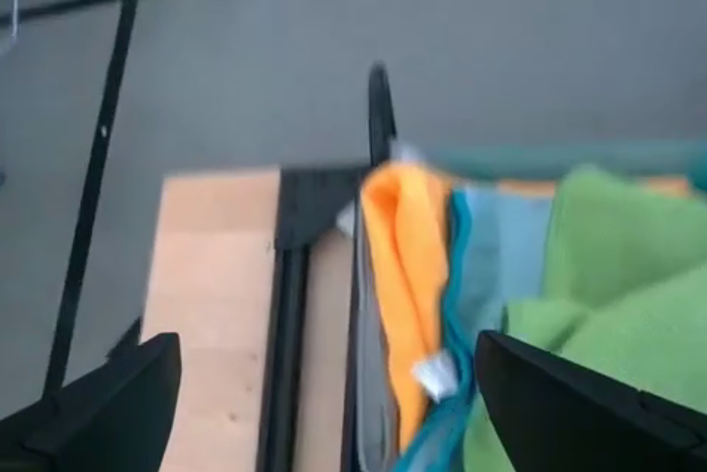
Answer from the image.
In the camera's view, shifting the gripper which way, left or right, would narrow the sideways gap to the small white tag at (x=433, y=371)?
Right
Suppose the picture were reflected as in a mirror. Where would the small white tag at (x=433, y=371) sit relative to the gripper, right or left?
Left
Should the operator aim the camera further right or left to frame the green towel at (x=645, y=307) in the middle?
Right
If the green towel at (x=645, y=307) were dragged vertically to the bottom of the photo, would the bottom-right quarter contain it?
Yes
